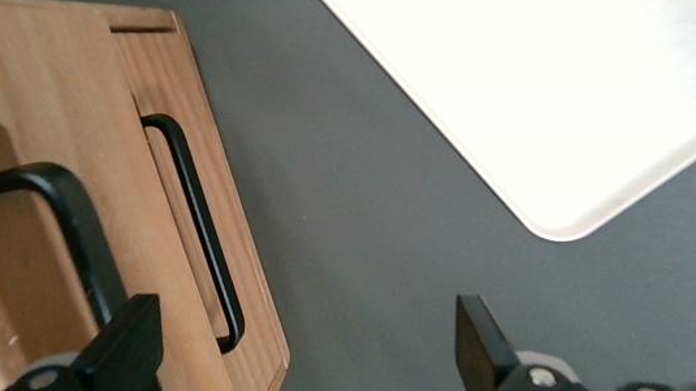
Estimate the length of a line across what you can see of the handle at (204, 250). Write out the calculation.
Real size ≈ 16.5 cm
Edges: (158, 114), (237, 344)
Size in the image = √((237 - 158)² + (344 - 114)²) = 243 px
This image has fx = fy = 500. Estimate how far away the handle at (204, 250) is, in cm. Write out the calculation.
Distance = focal length · real size / size in the image = 500 · 16.5 / 243 = 34.0 cm
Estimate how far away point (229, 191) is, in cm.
44.7
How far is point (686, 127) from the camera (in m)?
0.382
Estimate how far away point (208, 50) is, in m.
0.440
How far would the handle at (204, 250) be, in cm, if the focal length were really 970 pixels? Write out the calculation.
Distance = focal length · real size / size in the image = 970 · 16.5 / 243 = 65.9 cm
